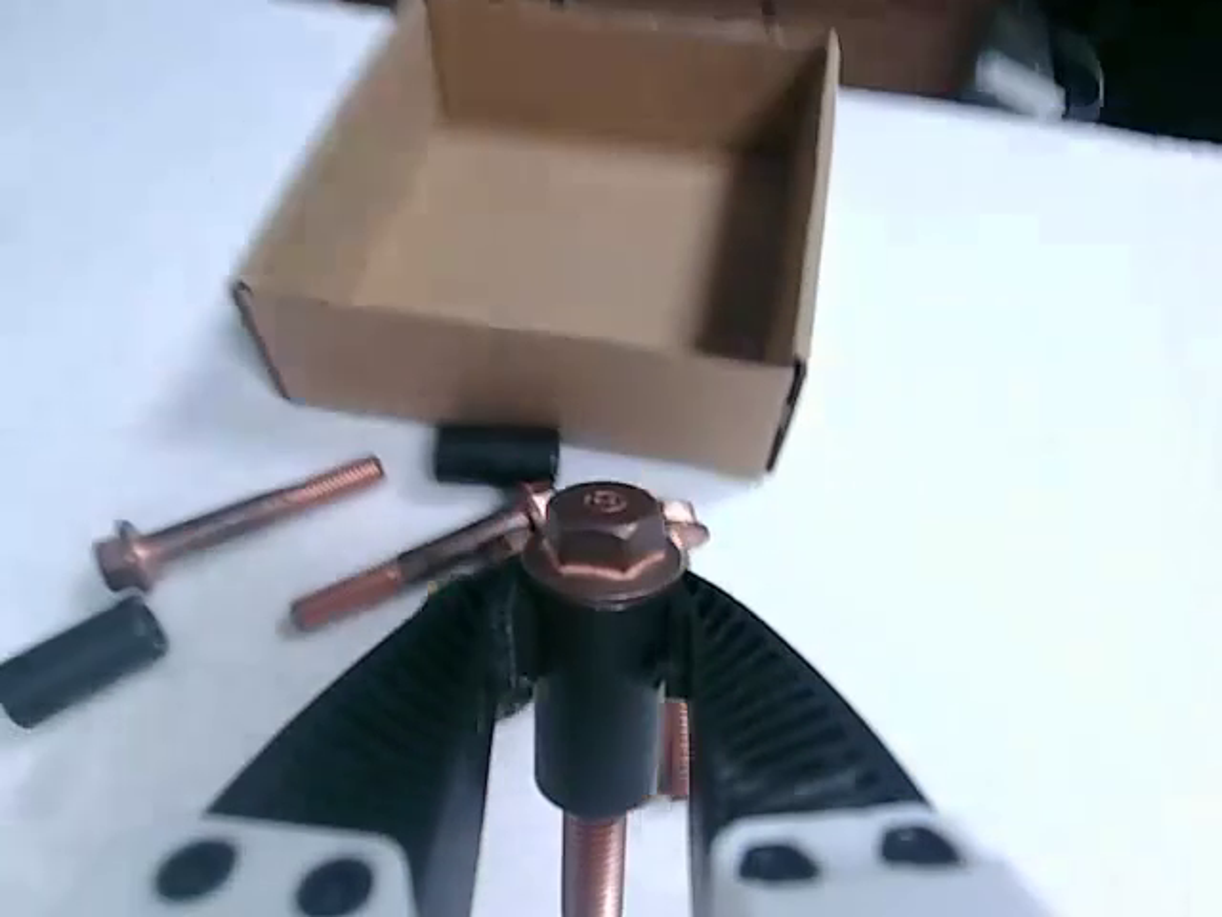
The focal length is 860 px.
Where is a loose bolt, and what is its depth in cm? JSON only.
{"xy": [403, 566], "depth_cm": 22.7}
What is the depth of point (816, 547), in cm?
24.2
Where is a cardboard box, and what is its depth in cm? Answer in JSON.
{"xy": [518, 373], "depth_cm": 23.4}
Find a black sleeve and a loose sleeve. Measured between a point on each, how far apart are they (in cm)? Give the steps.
Black sleeve: at (602, 698), depth ≈ 12.0 cm
Loose sleeve: at (499, 453), depth ≈ 24.1 cm
Difference in the image plane ≈ 4.8 cm
Depth difference = 24.1 − 12.0 = 12.1 cm
Total distance = √(difference in the image plane² + depth difference²) = √(4.8² + 12.1²) = 13.0 cm
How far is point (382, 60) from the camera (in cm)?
28.4
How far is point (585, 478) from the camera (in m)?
0.254
